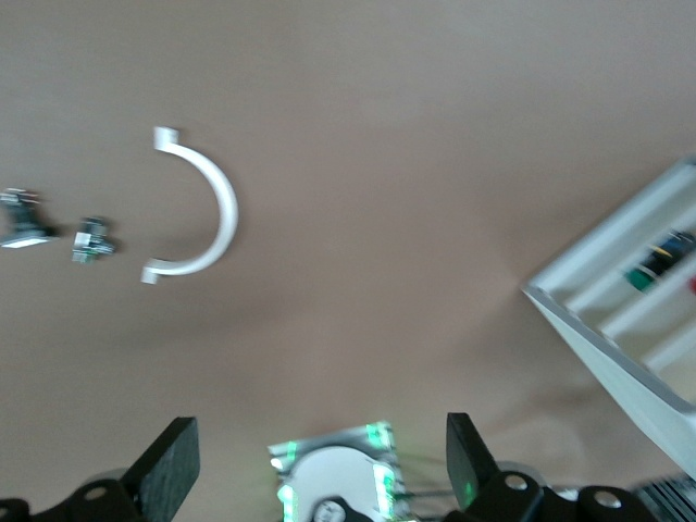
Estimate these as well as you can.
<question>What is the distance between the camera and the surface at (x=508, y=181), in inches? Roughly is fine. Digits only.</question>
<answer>21</answer>
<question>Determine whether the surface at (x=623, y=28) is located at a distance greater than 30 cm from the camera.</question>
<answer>yes</answer>
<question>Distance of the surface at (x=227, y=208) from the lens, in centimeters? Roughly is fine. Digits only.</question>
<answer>52</answer>
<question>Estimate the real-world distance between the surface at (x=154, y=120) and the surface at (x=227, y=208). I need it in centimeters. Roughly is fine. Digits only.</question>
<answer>13</answer>
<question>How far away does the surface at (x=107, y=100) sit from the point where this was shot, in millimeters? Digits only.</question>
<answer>471</answer>
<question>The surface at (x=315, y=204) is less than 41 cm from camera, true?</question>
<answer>no</answer>
